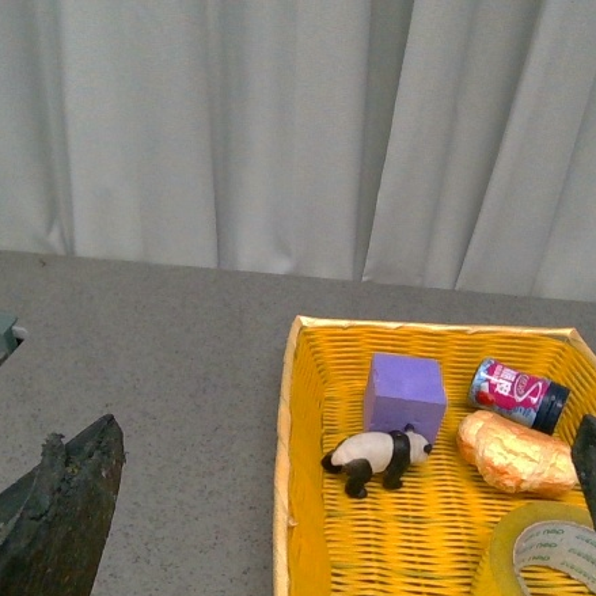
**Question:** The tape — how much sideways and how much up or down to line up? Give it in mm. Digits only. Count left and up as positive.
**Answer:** -165, -232

